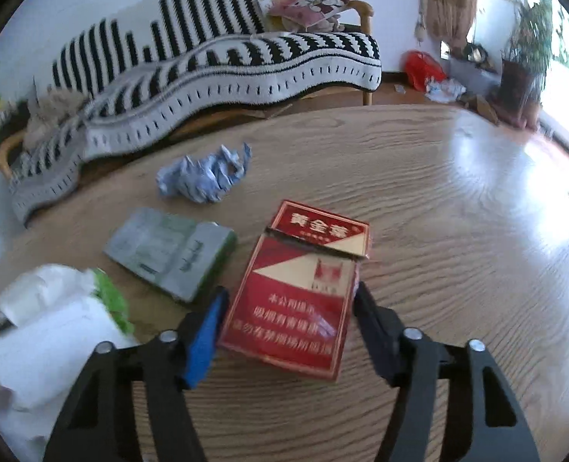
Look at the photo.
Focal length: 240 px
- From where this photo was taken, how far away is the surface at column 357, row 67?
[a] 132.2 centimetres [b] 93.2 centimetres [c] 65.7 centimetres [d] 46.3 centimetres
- [c]
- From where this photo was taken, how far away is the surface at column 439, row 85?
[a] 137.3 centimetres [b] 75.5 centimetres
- [a]
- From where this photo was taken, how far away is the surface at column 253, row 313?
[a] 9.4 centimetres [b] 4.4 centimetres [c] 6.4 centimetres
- [a]
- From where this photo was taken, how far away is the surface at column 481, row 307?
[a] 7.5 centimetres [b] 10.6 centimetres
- [b]
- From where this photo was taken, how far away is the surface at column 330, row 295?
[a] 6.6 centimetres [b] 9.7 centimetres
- [b]
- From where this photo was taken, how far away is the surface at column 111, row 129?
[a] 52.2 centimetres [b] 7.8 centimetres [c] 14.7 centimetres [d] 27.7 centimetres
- [a]
